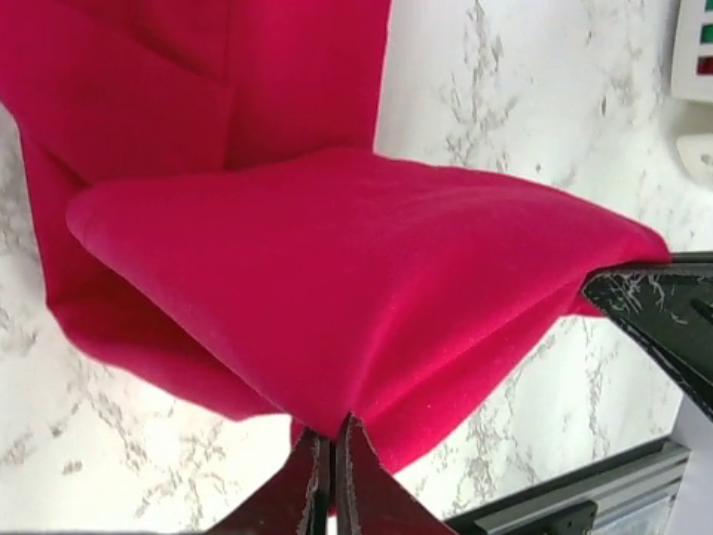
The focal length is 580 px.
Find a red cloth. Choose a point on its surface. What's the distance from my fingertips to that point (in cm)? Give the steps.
Where the fingertips would meet: at (333, 427), depth ~ 14.9 cm
Red cloth: at (331, 278), depth ~ 16.5 cm
Ahead = object depth - fingertip depth = 16.5 - 14.9 = 1.6 cm
Right of the fingertips ~ -0.1 cm
Down from the fingertips ~ -4.0 cm
Distance = sqrt(ahead**2 + right**2 + down**2) = sqrt(1.6**2 + (-0.1)**2 + (-4.0)**2) = 4.3 cm
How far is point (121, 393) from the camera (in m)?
0.326
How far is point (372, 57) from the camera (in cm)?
30.4
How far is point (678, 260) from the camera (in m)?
0.198
